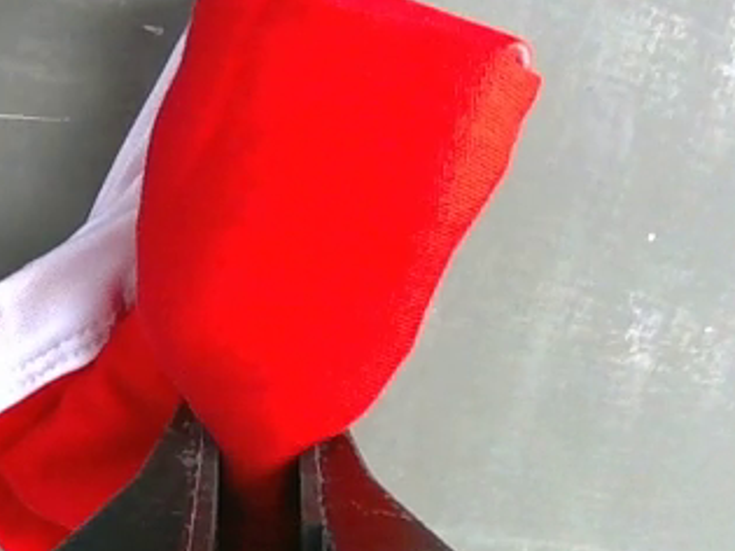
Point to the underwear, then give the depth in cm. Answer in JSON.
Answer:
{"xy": [318, 213], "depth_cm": 11.1}

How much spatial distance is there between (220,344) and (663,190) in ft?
0.443

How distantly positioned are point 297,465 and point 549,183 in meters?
0.107

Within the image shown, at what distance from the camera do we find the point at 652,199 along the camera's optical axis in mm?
213

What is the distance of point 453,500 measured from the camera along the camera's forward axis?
0.672 ft

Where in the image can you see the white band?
(26,342)

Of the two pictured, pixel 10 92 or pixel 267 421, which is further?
pixel 10 92

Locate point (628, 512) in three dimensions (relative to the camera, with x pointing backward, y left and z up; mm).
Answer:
(-228, -63, -58)

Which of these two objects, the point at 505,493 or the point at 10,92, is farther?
the point at 505,493

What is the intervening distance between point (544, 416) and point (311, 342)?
11.3 cm

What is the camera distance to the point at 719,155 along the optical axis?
21.9 centimetres

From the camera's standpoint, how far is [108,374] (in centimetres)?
14.2

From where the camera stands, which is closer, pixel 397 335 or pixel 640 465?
pixel 397 335

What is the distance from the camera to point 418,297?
4.50 inches

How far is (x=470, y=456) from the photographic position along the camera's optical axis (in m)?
0.204

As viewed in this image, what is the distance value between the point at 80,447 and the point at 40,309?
0.079ft

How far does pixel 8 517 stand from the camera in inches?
5.71

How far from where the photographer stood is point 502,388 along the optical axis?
0.671 feet

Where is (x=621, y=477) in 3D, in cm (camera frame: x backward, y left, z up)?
(-22.5, -6.0, -4.9)
